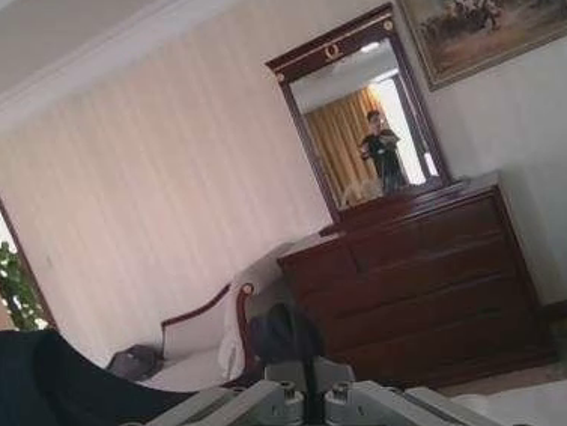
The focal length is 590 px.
> How far is the dresser at [435, 280] located from the spot at pixel [524, 47] in m? No need to be exact.
Approx. 1.3 m.
> Does the spot at pixel [534, 92] appear closer to the camera than the spot at pixel [149, 77] in this picture? Reply YES or NO.
YES.
> Let me know whether the dresser at [435, 280] is farther from the camera than 6.8 m. Reply YES or NO.
NO.
> Find which of the spot at pixel [95, 112] and the spot at pixel [357, 80] lies farther from the camera.
The spot at pixel [95, 112].
> What is the distance between the camera and the spot at pixel [524, 47] in m? No need to be exact.
Approx. 3.0 m.
> distance from the spot at pixel [364, 14] to the spot at pixel [275, 63] in m? No need to be exact.
Approx. 0.6 m.
